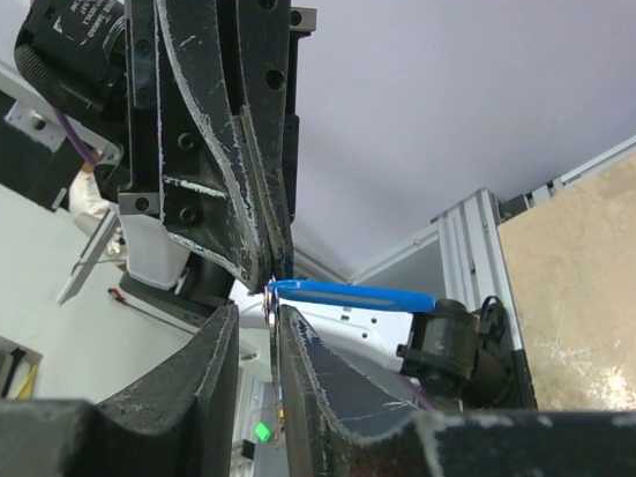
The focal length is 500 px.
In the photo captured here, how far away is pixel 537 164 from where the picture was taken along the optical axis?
0.733 meters

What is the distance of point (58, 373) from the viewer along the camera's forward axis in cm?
234.6

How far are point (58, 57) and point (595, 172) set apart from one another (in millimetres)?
649

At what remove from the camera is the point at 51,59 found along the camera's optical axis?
0.241 m

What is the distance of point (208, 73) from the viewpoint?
17.3cm

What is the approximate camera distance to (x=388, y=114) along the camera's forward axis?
689 mm

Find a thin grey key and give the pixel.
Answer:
(274, 337)

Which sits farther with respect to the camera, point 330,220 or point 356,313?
point 330,220

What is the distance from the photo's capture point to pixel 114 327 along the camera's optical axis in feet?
8.811

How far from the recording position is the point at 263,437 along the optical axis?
2.803 feet

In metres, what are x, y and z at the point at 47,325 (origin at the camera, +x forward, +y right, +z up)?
(2.422, -1.389, -0.445)

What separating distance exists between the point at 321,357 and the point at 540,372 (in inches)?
21.23

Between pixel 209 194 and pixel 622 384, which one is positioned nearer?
pixel 209 194

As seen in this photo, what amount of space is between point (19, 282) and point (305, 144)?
229.2cm

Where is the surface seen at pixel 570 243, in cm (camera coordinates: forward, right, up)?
(62.6, 29.6, -0.6)

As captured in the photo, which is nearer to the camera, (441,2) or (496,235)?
(441,2)

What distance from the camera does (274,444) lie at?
84.5 centimetres

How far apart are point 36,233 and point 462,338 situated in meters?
2.703
